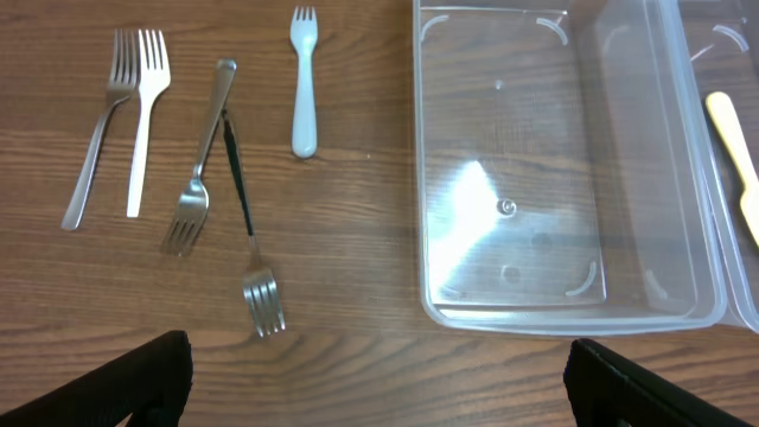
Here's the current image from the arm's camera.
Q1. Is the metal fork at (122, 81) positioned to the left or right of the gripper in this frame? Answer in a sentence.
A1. The metal fork at (122, 81) lies to the gripper's left.

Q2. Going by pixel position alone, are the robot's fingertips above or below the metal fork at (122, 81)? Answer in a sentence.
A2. The robot's fingertips appear below the metal fork at (122, 81) in the picture.

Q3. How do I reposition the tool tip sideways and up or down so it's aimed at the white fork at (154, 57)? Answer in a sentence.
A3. Pointing the fingers straight at the white fork at (154, 57) calls for a shift of 21.1 centimetres left and 4.7 centimetres up.

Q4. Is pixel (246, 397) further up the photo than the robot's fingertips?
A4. No.

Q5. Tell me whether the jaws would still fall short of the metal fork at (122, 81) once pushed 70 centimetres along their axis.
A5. no

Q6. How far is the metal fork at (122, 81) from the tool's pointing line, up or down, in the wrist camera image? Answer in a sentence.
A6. The gripper's vertical error to the metal fork at (122, 81), expressed in its own frame, is 2.8 centimetres up.

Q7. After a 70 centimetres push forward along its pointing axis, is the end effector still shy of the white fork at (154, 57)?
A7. no

